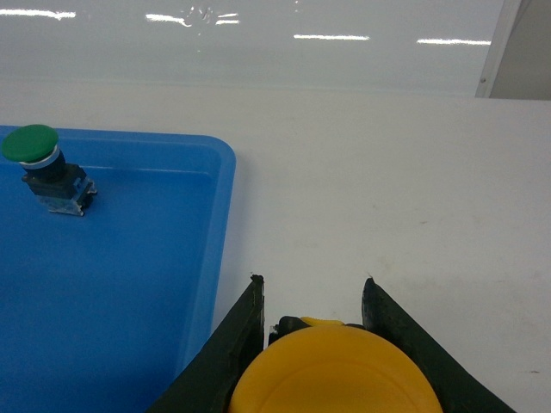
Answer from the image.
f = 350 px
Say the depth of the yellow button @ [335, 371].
6.1 centimeters.

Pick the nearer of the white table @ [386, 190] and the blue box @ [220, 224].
The blue box.

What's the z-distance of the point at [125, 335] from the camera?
24.6 centimeters.

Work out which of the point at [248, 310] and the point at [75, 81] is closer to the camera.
The point at [248, 310].

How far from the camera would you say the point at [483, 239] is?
31.1 centimeters.

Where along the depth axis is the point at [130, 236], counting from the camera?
29.5 centimeters.

